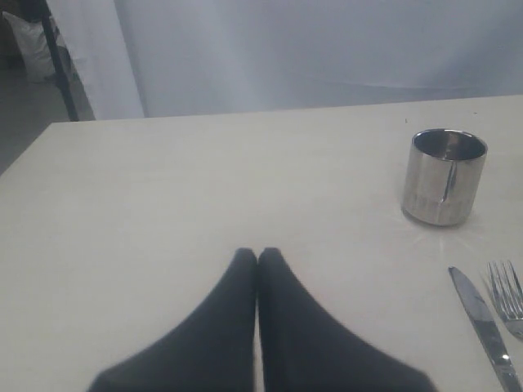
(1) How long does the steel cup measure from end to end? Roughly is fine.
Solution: 10 cm
